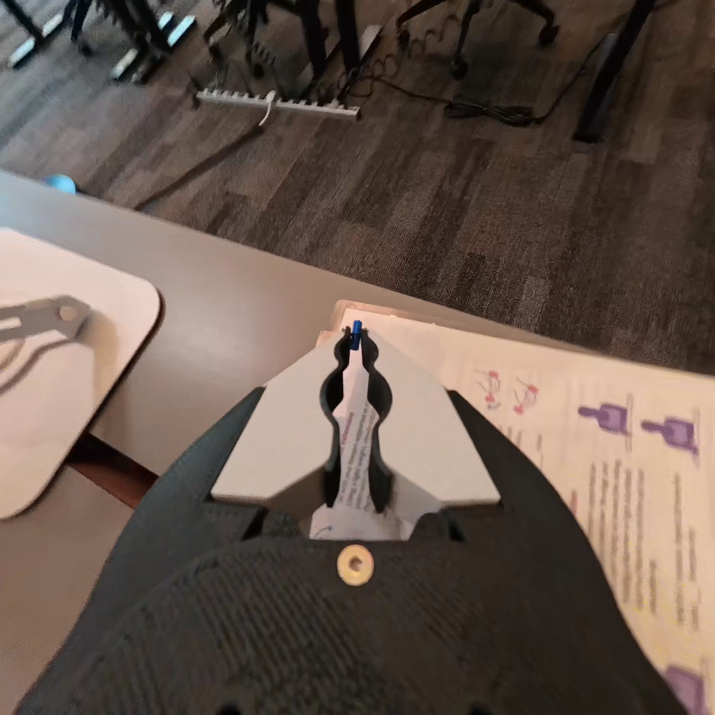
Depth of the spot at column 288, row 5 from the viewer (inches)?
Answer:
It's about 56 inches away.
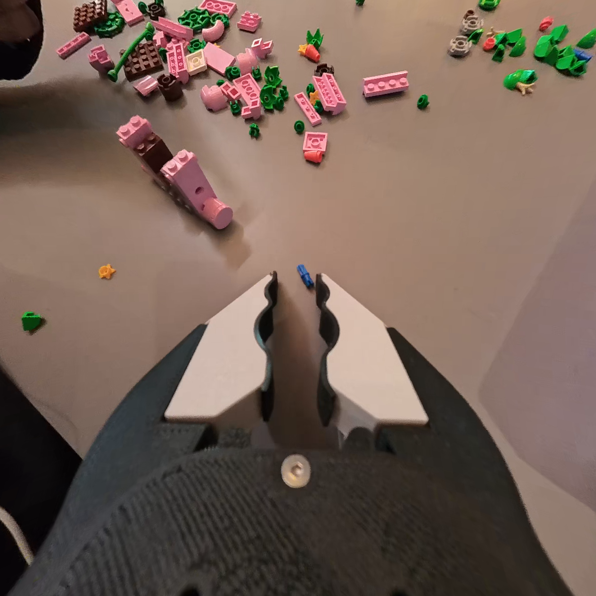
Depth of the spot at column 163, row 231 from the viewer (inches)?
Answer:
It's about 7 inches away.
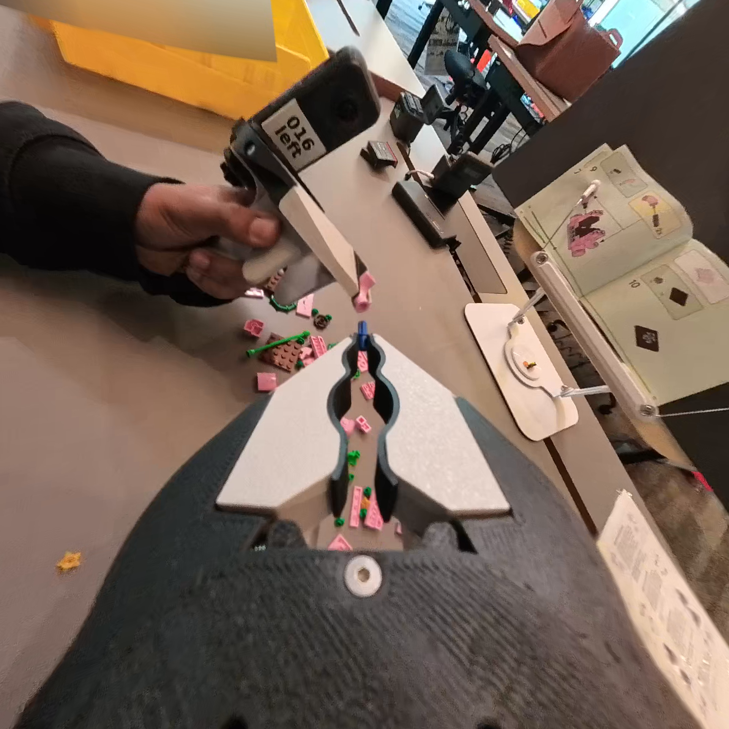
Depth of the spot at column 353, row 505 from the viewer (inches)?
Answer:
It's about 10 inches away.
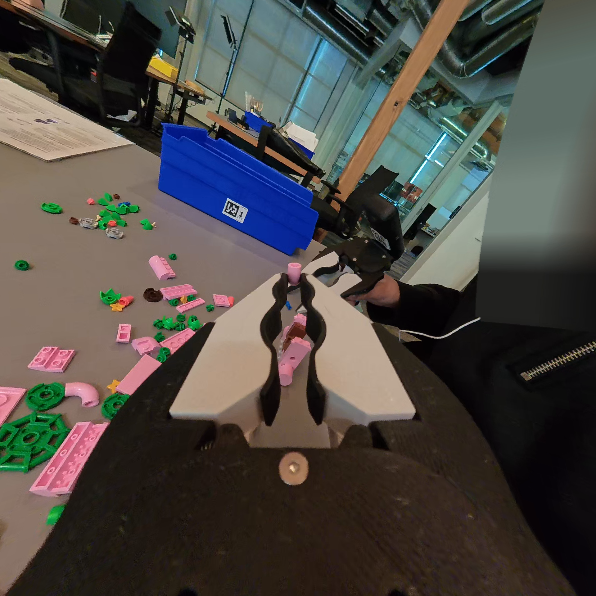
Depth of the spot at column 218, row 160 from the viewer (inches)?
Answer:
It's about 16 inches away.
